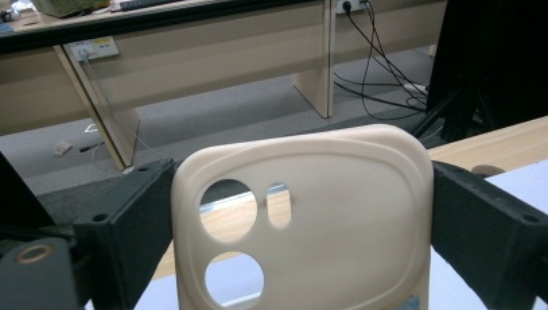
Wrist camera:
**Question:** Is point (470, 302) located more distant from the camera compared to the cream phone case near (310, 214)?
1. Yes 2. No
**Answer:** 1. Yes

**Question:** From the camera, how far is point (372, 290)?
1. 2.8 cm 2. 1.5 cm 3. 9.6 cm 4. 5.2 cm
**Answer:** 3. 9.6 cm

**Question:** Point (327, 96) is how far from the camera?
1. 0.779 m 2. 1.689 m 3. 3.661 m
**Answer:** 2. 1.689 m

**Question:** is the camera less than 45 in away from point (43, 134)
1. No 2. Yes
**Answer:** 1. No

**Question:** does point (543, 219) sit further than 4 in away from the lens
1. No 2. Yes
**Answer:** 1. No

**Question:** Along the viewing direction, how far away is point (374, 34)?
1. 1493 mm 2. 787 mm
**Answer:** 1. 1493 mm

